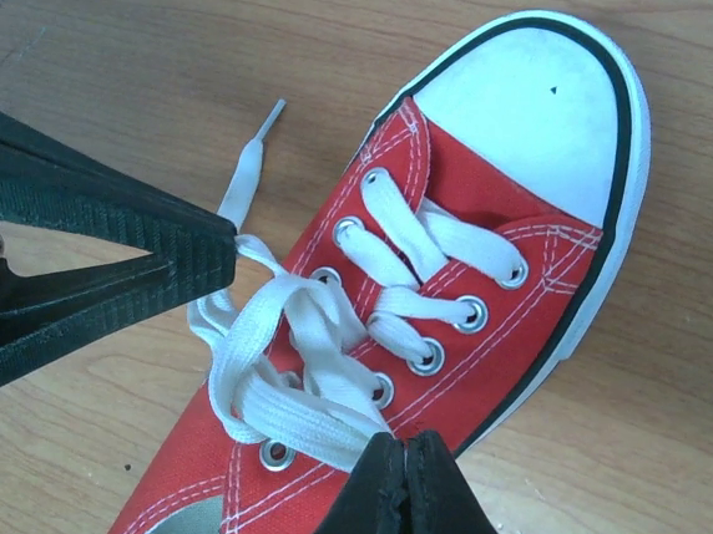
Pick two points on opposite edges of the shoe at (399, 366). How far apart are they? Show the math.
Actual span ≈ 7.7 cm
Opposite edges: (293, 248), (469, 445)
Span in pixels = √((469 − 293)² + (445 − 248)²) = 264 px
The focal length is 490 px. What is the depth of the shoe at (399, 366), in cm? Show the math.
Distance from the camera = focal length × actual span ÷ span in pixels = 490 × 7.7 ÷ 264 = 14.3 cm
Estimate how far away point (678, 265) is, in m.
0.160
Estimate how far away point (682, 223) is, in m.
0.161
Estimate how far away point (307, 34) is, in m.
0.196
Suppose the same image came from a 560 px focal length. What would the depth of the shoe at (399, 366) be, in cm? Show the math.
Distance from the camera = focal length × actual span ÷ span in pixels = 560 × 7.7 ÷ 264 = 16.3 cm
